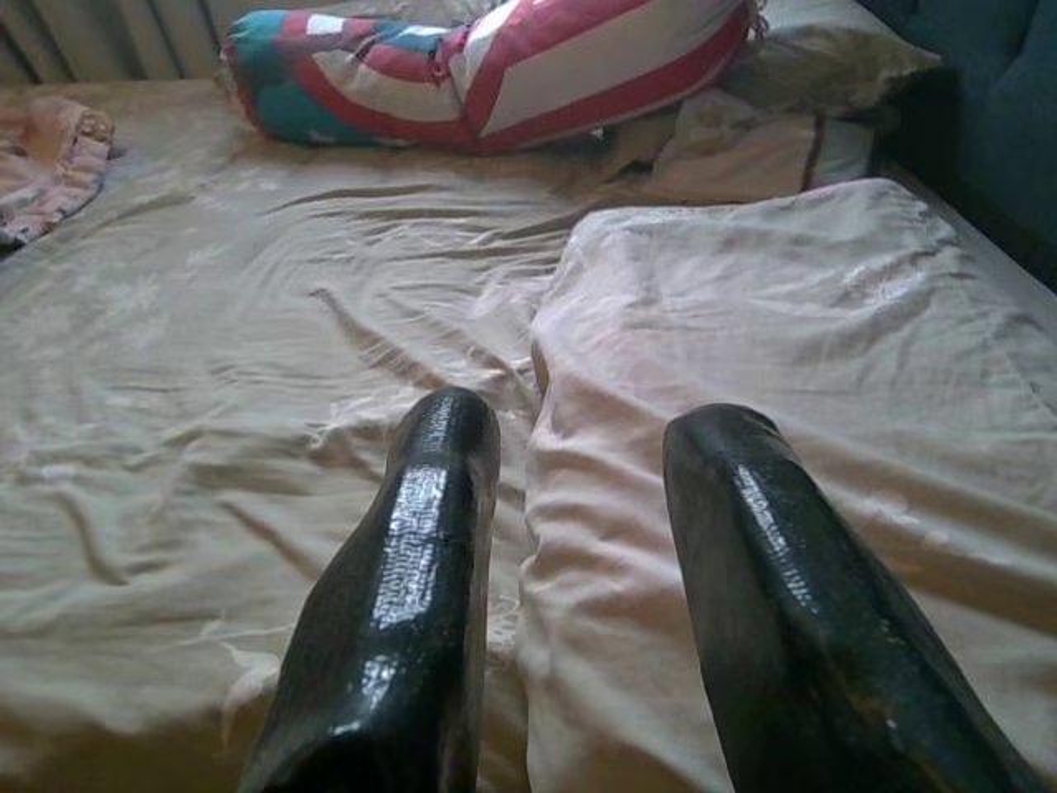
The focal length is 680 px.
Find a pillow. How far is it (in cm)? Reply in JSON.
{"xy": [828, 58], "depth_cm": 82.8}
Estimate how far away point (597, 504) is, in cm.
36.5
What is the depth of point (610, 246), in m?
0.580
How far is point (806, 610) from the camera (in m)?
0.060
